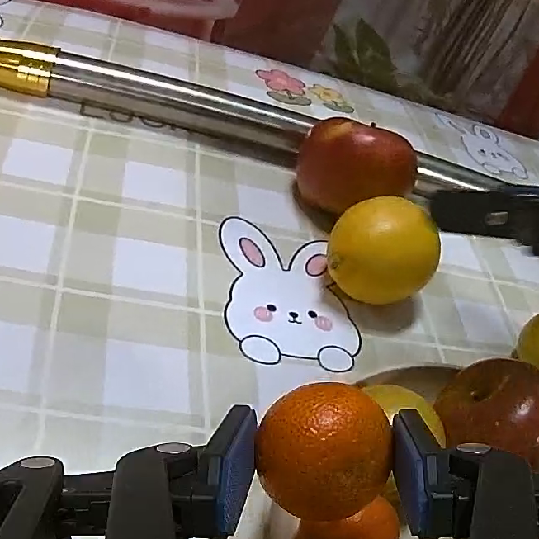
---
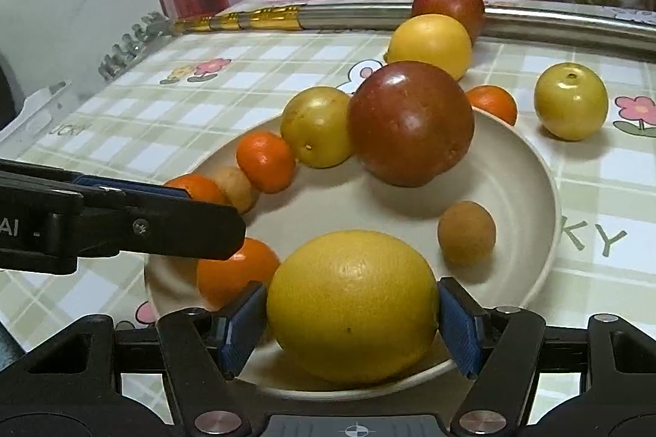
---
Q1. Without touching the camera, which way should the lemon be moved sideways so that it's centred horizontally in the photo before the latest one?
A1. left

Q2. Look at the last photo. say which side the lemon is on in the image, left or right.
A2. right

